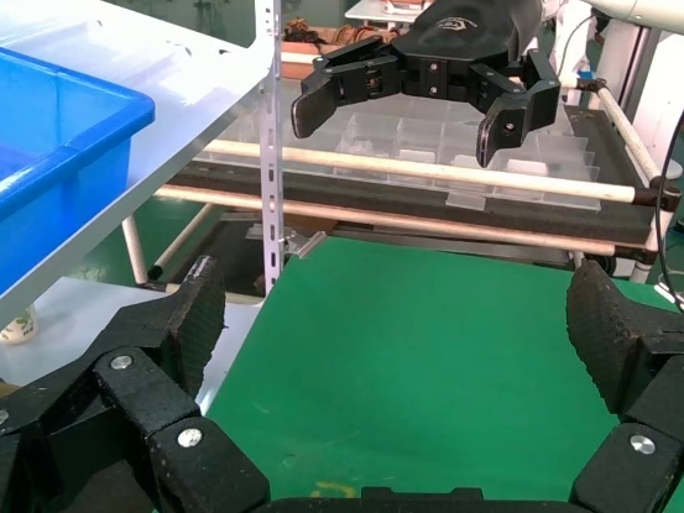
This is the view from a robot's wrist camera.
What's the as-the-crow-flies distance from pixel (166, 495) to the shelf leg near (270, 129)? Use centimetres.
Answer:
~61.8 centimetres
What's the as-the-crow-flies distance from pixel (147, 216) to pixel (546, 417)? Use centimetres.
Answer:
~186.8 centimetres
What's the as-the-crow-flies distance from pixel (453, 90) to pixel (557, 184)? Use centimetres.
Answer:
~66.3 centimetres
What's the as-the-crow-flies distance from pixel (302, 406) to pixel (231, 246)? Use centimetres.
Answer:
~98.0 centimetres
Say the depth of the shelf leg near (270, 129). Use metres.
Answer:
~0.671 metres
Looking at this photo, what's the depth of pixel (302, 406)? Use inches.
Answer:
~22.4 inches
